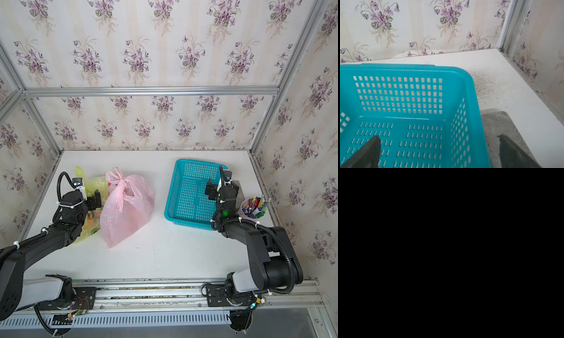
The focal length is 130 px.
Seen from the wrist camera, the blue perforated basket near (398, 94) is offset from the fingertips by 7.6 centimeters left.
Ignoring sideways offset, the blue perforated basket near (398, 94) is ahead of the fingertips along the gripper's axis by 14.1 centimeters.
